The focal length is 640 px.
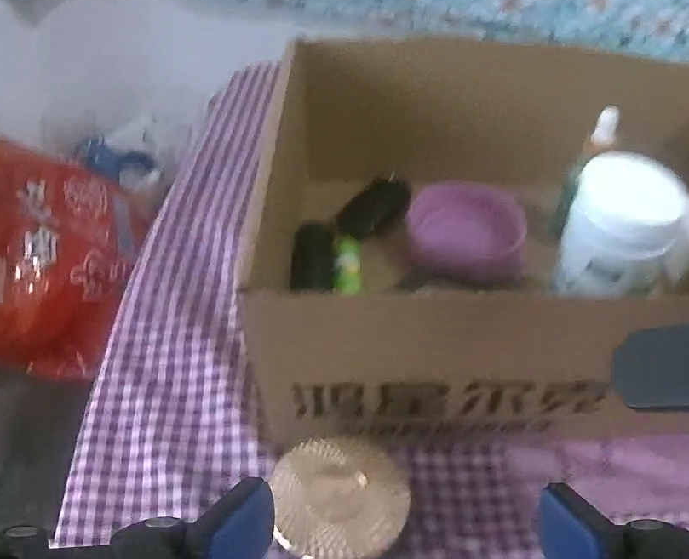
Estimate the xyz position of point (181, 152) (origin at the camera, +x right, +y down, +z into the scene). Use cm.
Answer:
(-27.1, -21.3, 102.4)

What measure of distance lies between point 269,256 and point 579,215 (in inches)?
5.20

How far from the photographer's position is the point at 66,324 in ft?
2.29

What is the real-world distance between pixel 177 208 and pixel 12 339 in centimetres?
37.6

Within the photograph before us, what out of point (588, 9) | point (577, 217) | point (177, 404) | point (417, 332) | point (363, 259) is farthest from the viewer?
point (588, 9)

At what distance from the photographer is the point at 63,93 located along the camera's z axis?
1.03 metres

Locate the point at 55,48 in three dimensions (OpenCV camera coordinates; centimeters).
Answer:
(-50.3, -40.5, 97.2)

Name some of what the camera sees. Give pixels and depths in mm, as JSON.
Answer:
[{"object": "purple bowl", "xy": [467, 231], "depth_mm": 355}, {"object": "purple checked cloth", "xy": [167, 396], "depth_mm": 306}, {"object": "cardboard box", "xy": [490, 371], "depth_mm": 234}, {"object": "round gold tin", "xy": [339, 500], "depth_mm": 251}]

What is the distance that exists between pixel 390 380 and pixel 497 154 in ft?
0.69

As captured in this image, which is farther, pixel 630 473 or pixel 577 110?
pixel 577 110

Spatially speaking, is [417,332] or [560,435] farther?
[560,435]

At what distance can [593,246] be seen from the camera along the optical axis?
254 millimetres

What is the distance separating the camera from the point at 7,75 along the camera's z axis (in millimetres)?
881

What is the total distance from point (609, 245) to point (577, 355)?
2.08 inches

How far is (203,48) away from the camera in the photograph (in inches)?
38.52

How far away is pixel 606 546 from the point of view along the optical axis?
0.09 m

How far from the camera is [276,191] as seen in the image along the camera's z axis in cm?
28.0

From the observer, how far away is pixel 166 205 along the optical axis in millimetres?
411
